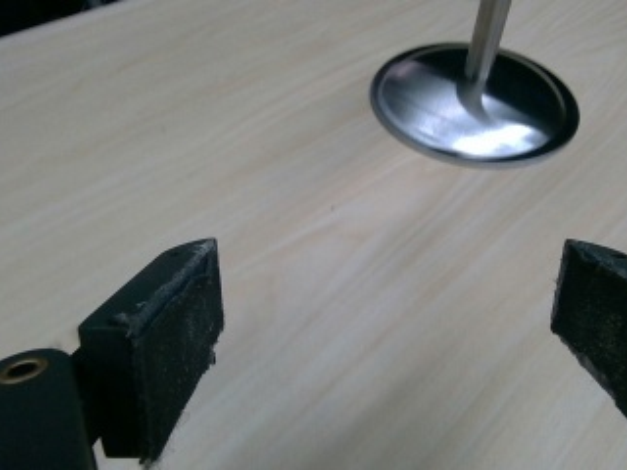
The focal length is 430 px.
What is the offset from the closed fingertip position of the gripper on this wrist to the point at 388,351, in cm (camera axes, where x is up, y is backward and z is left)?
(-4.5, -7.8, -1.5)

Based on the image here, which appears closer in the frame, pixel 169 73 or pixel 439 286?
pixel 439 286

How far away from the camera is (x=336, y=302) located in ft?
0.679

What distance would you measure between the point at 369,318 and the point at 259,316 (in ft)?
0.171

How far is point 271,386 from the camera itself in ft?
0.606

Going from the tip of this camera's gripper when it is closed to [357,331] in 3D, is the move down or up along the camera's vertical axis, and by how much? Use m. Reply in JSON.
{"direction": "down", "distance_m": 0.038}

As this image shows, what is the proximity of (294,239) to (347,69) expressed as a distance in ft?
0.574

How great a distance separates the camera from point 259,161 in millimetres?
273

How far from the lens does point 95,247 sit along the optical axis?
0.789 feet

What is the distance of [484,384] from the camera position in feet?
0.582

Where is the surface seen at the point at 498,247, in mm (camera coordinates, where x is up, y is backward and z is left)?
(-7, -220, -99)

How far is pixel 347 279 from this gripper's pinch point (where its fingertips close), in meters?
0.103

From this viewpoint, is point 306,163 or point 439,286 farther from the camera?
point 306,163

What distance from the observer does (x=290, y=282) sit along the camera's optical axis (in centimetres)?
21.6

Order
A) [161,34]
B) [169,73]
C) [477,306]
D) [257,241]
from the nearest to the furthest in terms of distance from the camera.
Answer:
[477,306] < [257,241] < [169,73] < [161,34]

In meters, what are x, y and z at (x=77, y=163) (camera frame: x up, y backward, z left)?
(0.047, -0.291, 0.153)

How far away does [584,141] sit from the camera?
0.880 ft

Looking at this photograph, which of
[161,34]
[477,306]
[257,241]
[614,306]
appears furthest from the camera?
[161,34]

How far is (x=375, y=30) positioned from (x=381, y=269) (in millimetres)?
263

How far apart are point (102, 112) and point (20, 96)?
0.233 feet

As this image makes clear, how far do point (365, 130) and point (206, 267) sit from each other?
8.73 inches

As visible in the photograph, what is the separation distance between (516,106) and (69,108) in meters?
0.318

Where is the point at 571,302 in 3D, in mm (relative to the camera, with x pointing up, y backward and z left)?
(-14, -85, -54)

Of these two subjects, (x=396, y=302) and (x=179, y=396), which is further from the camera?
(x=396, y=302)

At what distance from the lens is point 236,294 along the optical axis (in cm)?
21.4

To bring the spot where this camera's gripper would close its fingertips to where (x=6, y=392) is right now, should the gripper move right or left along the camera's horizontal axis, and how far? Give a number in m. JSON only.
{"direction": "left", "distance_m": 0.060}

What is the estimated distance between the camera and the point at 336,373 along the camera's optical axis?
186 mm
